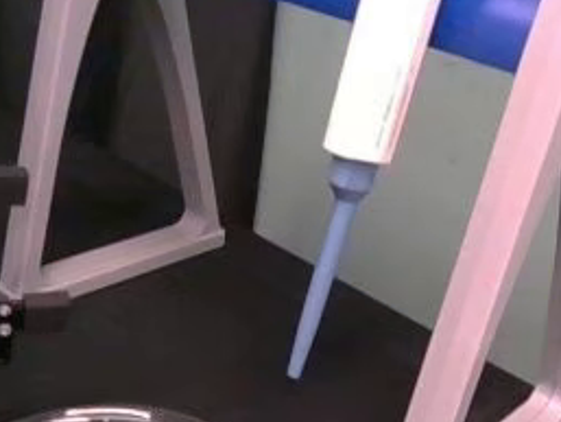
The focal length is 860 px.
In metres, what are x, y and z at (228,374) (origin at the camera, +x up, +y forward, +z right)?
(-0.095, 0.494, -0.030)

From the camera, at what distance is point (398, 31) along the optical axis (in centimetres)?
31.9

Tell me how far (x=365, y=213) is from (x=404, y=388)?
502 millimetres

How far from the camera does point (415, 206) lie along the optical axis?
933mm

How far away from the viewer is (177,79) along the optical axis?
56.0 centimetres

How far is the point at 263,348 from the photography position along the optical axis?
0.52 m

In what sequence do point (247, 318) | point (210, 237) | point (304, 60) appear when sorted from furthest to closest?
point (304, 60)
point (210, 237)
point (247, 318)

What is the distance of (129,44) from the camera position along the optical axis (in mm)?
956

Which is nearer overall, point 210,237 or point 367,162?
point 367,162

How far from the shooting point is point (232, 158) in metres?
1.07

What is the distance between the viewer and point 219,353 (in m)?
0.51

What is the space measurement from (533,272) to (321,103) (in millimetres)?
314

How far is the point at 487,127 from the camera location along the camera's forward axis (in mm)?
840

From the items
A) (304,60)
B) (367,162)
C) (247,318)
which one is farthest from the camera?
(304,60)

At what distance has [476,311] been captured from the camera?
32.3 centimetres

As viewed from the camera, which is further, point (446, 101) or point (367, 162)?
point (446, 101)

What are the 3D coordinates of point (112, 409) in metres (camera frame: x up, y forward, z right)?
(-0.061, 0.261, -0.051)

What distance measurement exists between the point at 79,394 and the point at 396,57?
258 millimetres

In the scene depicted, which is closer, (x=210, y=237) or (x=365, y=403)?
(x=365, y=403)

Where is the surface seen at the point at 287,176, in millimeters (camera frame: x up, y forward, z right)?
(41, 1082, 10)

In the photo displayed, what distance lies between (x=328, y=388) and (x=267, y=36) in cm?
60.9

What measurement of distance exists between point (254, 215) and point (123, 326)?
625 mm

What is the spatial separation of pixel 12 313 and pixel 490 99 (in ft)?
1.93
